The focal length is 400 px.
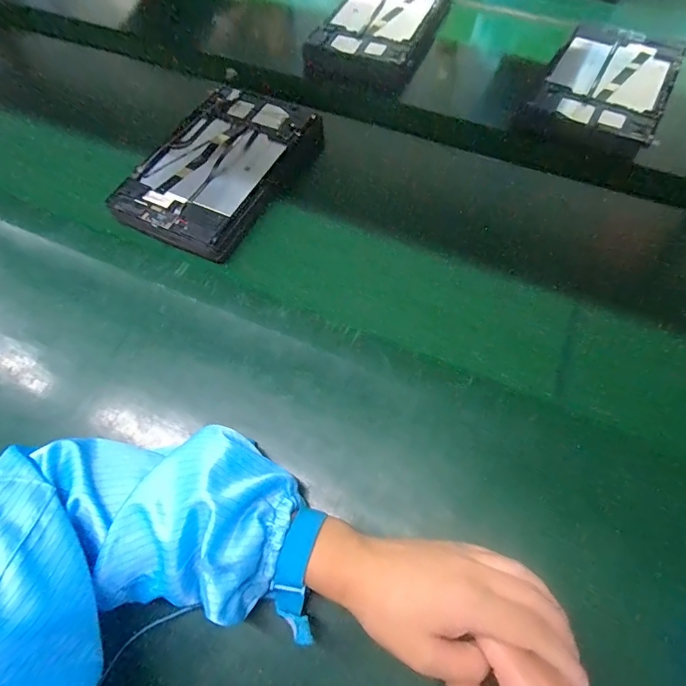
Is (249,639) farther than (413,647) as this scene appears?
Yes

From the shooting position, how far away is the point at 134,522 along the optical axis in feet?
0.839

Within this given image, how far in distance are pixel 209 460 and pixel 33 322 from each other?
0.285m

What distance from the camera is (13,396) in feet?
1.243

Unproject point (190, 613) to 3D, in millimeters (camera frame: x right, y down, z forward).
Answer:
(-112, 198, 295)

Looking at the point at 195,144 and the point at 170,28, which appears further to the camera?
the point at 170,28

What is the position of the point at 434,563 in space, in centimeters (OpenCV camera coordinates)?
(5.9, 14.3, 26.0)

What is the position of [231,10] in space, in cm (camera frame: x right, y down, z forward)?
(-26.9, -80.3, 97.1)

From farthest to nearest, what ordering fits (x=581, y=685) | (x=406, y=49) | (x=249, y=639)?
(x=406, y=49) > (x=249, y=639) > (x=581, y=685)

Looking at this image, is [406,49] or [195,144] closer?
[195,144]

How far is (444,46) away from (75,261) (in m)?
0.873

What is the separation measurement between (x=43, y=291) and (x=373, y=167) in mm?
412

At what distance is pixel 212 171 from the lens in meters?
0.467

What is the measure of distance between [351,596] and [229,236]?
1.164 ft

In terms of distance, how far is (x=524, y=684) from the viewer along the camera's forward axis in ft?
0.745

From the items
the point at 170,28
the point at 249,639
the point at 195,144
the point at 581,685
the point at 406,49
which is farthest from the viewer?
the point at 170,28

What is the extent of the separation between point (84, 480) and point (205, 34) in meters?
1.066

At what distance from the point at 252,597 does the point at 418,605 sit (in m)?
0.107

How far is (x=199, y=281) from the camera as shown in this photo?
0.419m

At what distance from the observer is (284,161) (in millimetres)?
482

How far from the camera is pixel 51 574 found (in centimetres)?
21.7

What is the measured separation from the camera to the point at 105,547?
0.247 meters

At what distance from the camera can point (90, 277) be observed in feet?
1.404
